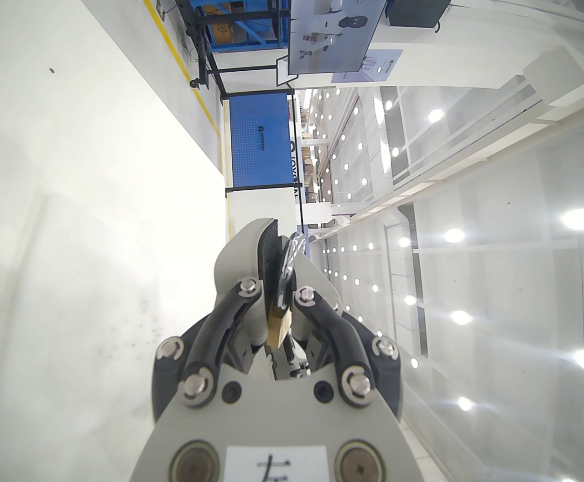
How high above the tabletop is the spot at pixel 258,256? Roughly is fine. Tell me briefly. Its height is 175 mm.
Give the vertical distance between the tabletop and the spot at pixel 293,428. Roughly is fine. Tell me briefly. Its height is 189 mm.
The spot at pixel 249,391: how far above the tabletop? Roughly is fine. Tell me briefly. It's 177 mm up.
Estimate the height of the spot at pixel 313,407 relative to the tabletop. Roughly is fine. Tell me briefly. Its height is 195 mm.
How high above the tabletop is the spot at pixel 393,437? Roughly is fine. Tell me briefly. Its height is 214 mm.
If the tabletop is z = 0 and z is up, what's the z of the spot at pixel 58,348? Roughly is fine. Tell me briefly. Its height is 0 mm.
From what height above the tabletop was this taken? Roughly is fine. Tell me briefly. It's 188 mm up.
